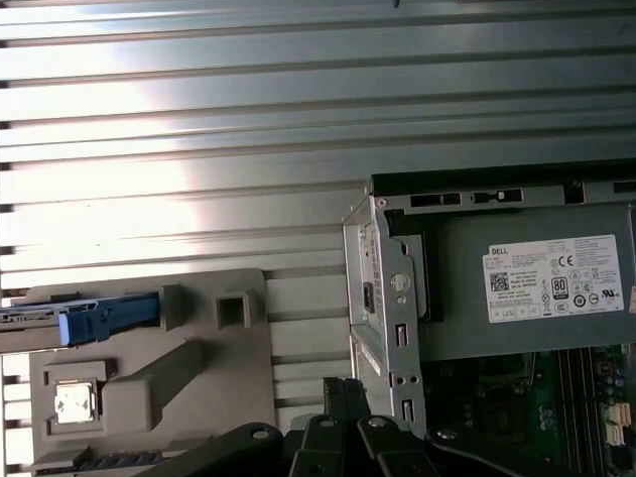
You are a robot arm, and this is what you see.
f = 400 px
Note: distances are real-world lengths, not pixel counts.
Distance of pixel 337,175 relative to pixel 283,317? 14.3 cm.
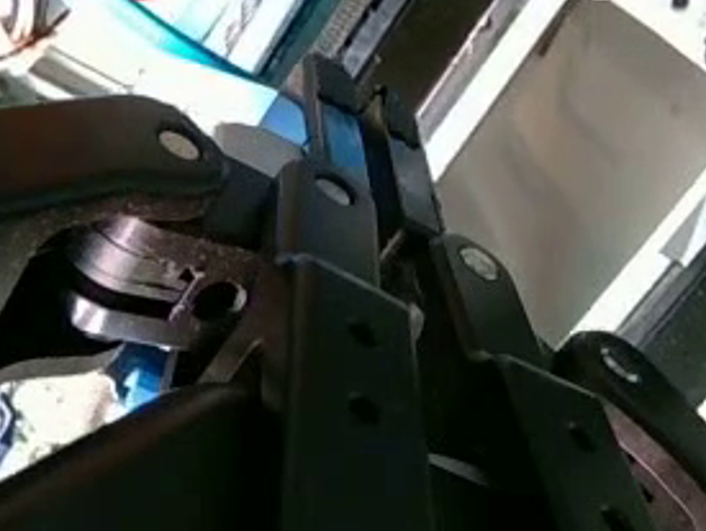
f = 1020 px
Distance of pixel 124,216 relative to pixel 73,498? 3.7 cm.
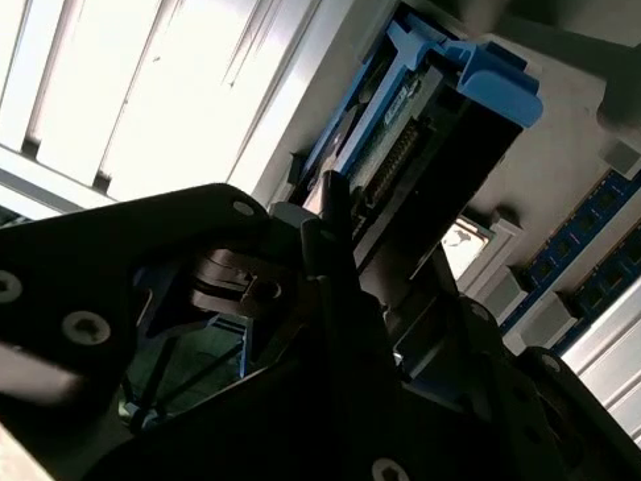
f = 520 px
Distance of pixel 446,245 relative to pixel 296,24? 13.5 cm.
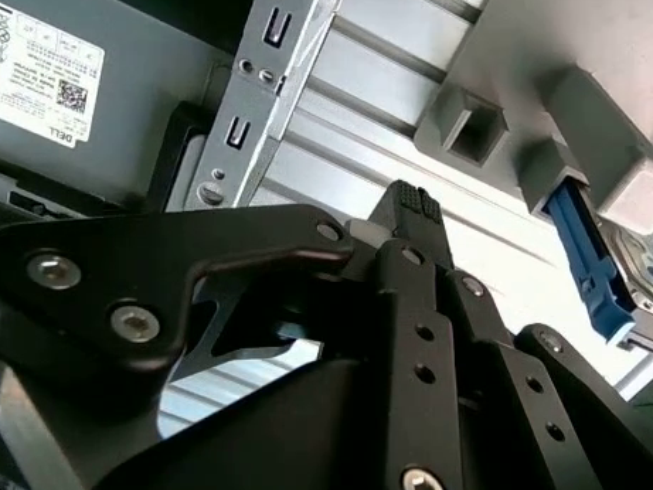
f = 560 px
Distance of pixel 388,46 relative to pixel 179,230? 27.6 cm.
